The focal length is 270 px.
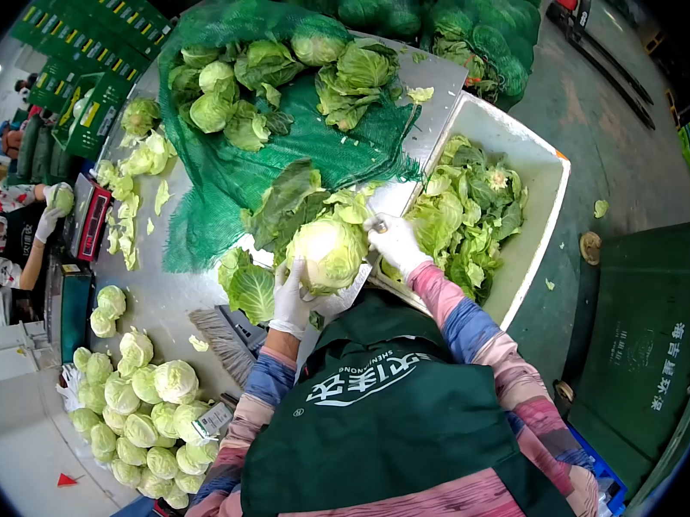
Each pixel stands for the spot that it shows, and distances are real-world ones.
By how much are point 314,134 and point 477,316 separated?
0.530 metres

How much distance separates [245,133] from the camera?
0.627m

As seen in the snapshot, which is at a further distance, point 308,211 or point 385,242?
point 308,211

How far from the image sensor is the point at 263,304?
1.940 feet

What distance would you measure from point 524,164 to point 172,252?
1.170 m

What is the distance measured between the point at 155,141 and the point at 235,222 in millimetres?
467

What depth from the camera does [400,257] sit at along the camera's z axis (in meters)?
0.416

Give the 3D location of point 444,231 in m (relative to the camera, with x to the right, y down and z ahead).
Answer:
(0.283, -0.078, 0.711)

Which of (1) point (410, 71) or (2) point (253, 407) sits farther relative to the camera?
(1) point (410, 71)

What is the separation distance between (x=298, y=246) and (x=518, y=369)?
39.9 centimetres

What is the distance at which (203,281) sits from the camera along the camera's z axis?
62.7 centimetres

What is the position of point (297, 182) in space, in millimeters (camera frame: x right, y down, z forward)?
(-101, -163, 544)

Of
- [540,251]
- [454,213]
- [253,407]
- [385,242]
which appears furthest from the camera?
[454,213]

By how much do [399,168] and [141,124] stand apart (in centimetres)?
87.7

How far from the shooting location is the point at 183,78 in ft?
1.711

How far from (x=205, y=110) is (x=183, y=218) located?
30.1 cm

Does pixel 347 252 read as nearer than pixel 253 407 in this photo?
No

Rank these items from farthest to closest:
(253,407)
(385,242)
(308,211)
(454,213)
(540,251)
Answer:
1. (454,213)
2. (540,251)
3. (308,211)
4. (385,242)
5. (253,407)

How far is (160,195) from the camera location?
0.661m

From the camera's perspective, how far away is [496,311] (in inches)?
26.24

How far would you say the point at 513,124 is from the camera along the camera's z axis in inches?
24.48

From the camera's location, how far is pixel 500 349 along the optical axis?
29.5 cm

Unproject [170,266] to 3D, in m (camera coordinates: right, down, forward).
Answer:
(-0.444, 0.019, 0.570)
